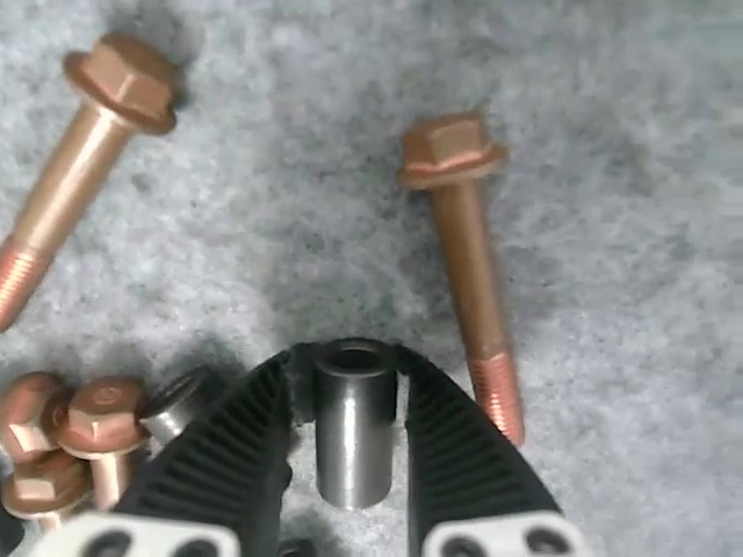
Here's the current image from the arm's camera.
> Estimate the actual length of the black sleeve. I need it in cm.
3.5 cm
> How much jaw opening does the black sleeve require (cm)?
1.6 cm
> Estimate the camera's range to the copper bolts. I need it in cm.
9.8 cm
